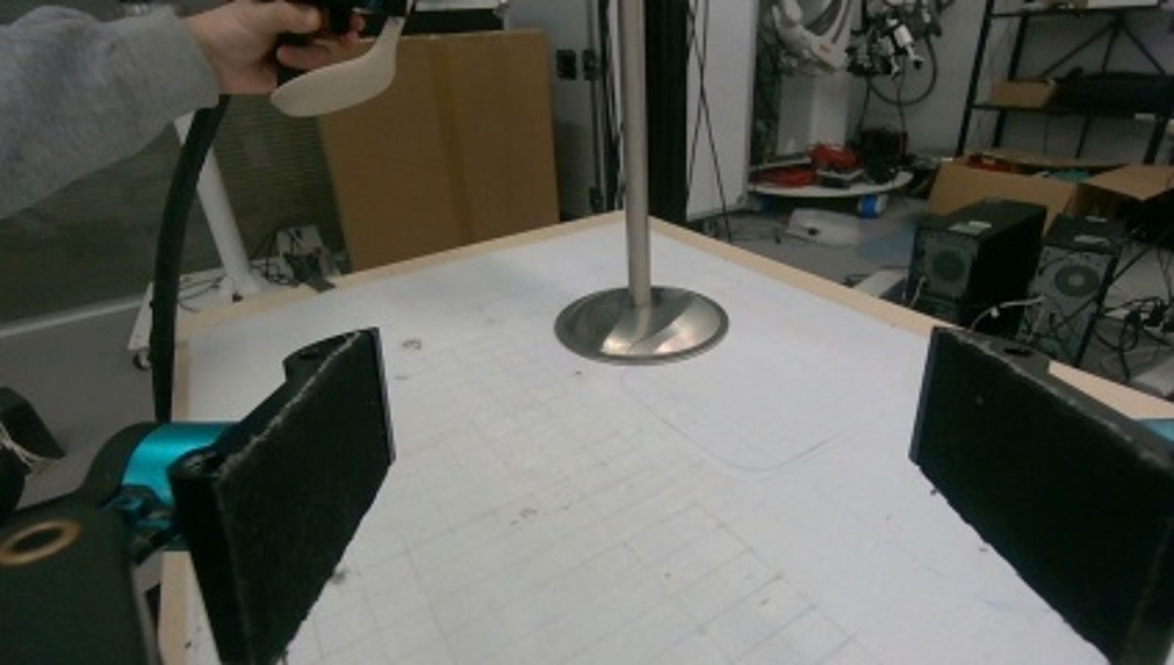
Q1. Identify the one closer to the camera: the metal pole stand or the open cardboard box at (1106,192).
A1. The metal pole stand.

